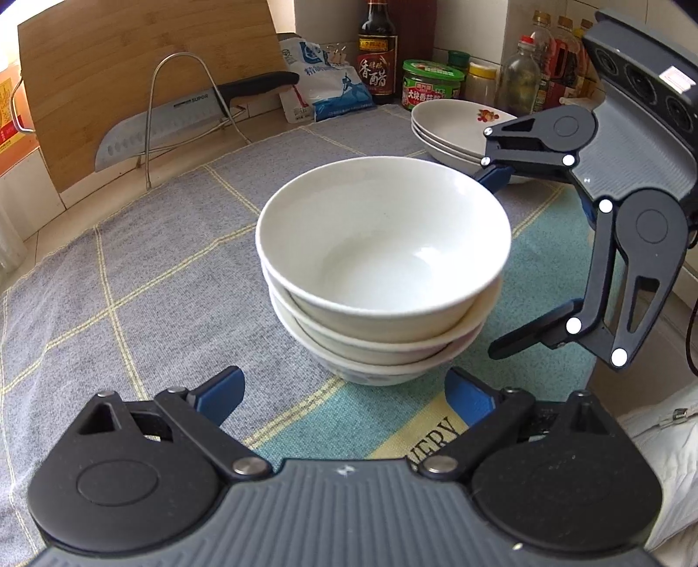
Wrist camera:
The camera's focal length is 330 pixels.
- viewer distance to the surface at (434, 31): 17.6 in
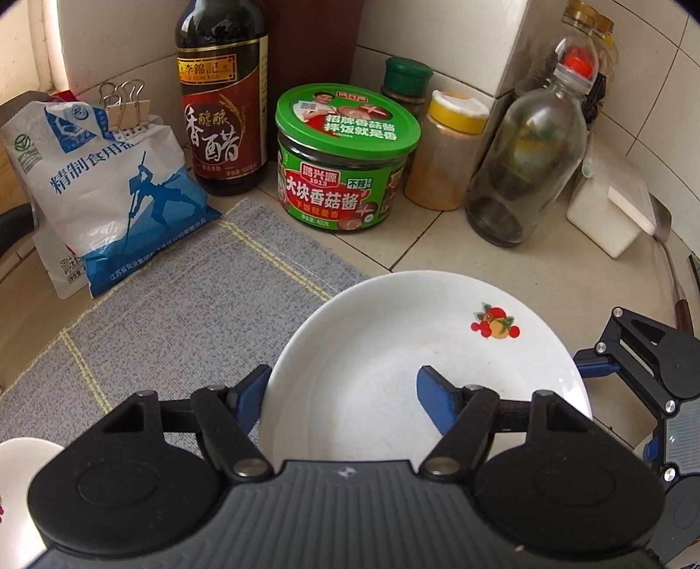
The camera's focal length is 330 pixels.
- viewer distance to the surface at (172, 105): 9.4 in
